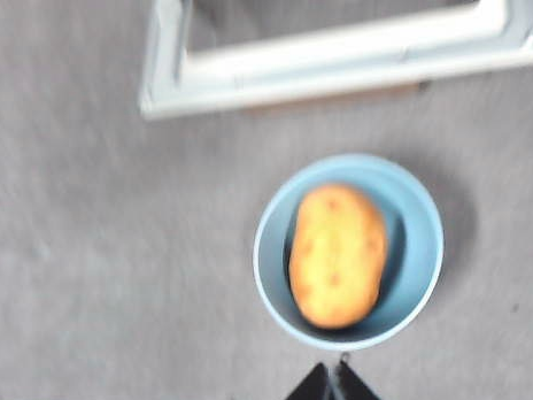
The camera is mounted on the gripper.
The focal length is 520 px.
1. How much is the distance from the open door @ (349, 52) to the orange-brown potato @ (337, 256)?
16.5 cm
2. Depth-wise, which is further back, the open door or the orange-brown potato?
The open door
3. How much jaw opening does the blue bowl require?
12.0 cm
